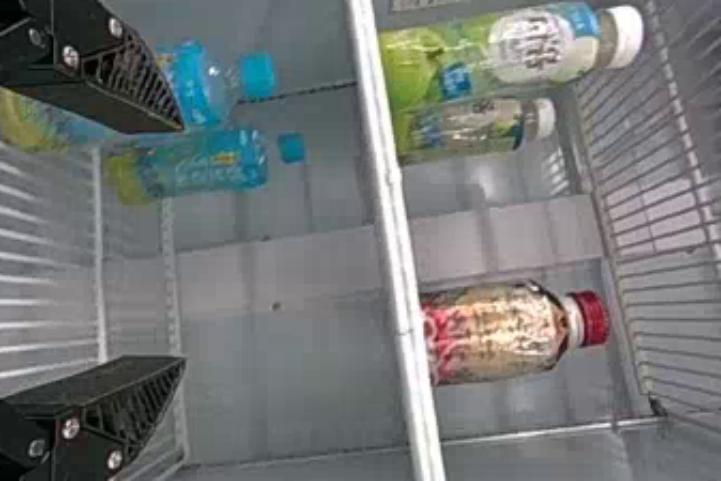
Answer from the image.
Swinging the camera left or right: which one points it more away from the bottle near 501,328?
left
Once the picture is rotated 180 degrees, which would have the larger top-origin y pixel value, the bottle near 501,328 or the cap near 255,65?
the cap
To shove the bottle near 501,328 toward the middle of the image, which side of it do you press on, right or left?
right
